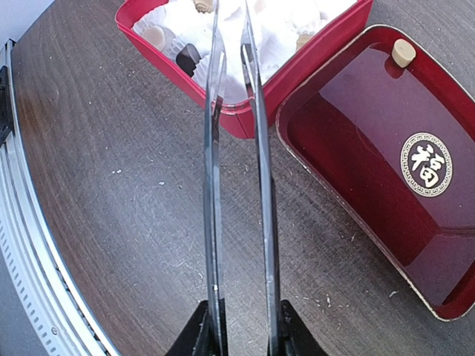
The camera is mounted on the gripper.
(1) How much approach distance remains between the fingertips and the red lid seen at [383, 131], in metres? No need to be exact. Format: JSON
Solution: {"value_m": 0.12}
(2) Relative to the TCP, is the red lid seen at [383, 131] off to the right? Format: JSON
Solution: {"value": true}
